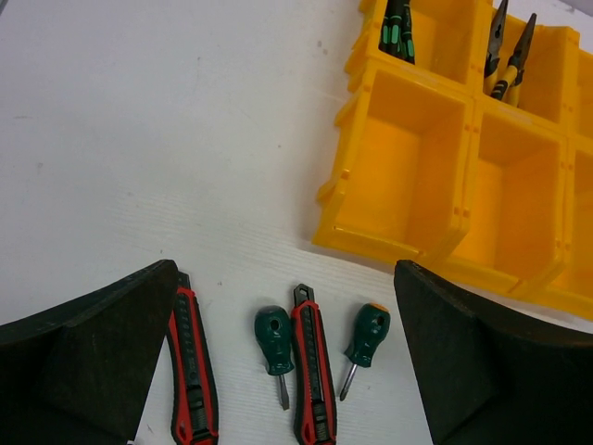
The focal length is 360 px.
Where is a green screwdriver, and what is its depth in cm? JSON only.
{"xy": [272, 328], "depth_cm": 32.1}
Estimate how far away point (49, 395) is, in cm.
7.5
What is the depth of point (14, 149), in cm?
31.4
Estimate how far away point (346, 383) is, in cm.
34.9
